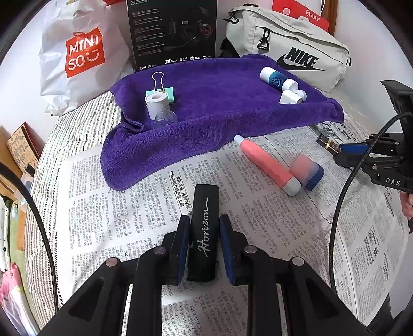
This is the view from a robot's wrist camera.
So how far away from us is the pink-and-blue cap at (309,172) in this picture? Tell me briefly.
13.4cm.
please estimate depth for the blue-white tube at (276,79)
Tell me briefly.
Roughly 23.1cm from the viewpoint.
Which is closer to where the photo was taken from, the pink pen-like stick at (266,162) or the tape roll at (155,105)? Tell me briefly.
the pink pen-like stick
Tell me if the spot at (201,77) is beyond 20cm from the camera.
Yes.
